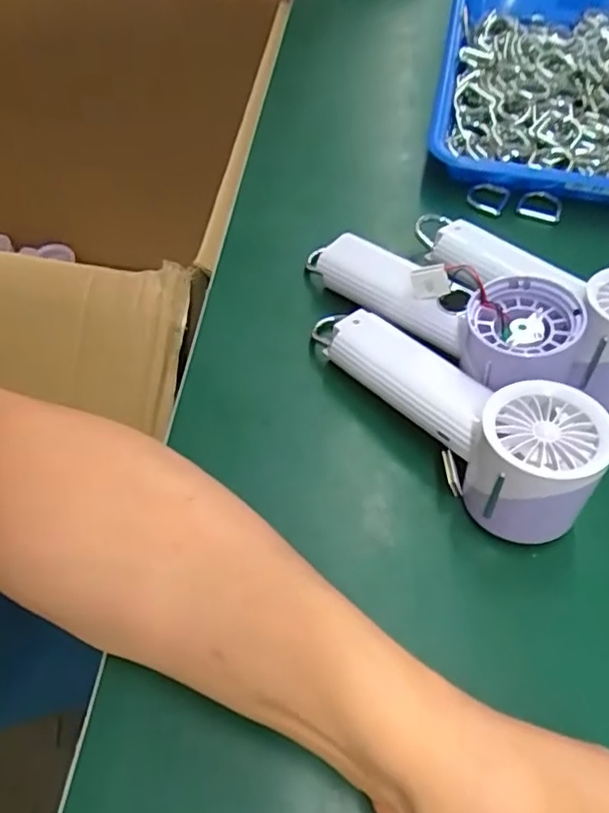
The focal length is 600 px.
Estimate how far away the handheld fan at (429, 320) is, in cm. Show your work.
Edges: (306, 269), (584, 333)
Actual span ≈ 17.8 cm
Apparent span = √((584 − 306)² + (333 − 269)²) = 285 px
Depth = focal length × actual span / apparent span = 600 × 17.8 / 285 = 37.5 cm
